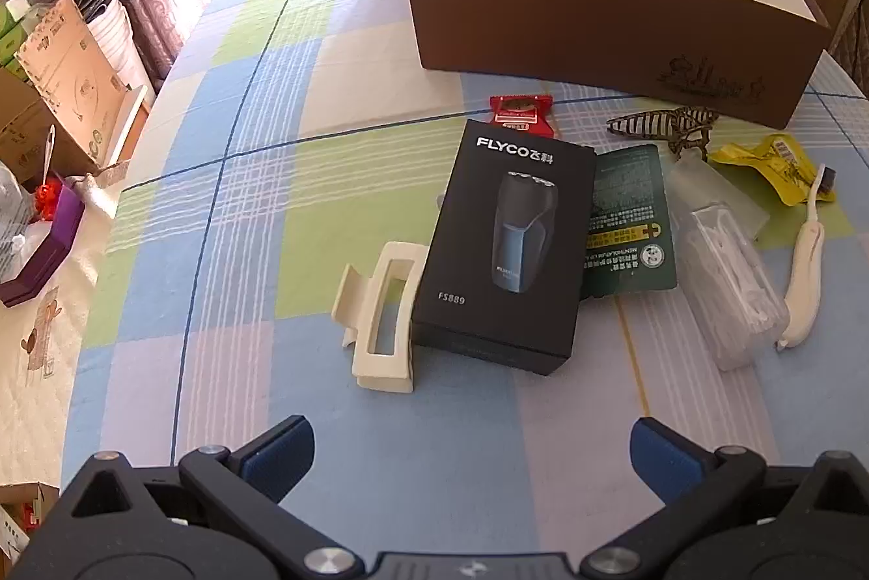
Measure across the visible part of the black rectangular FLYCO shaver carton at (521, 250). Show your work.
Actual size ~ 7.8 cm
Edge pixels: (435, 230), (582, 264)
Size in pixels = sqrt((582 - 435)**2 + (264 - 230)**2) = 151 px
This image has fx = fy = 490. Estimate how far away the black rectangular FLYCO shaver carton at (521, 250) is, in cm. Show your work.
Depth = focal length * actual size / size in pixels = 490 * 7.8 / 151 = 25.3 cm
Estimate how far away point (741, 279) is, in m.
0.232
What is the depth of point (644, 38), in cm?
32.6
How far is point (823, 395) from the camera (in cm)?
24.6
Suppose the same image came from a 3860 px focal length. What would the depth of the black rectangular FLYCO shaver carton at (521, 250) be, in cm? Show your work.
Depth = focal length * actual size / size in pixels = 3860 * 7.8 / 151 = 199.4 cm
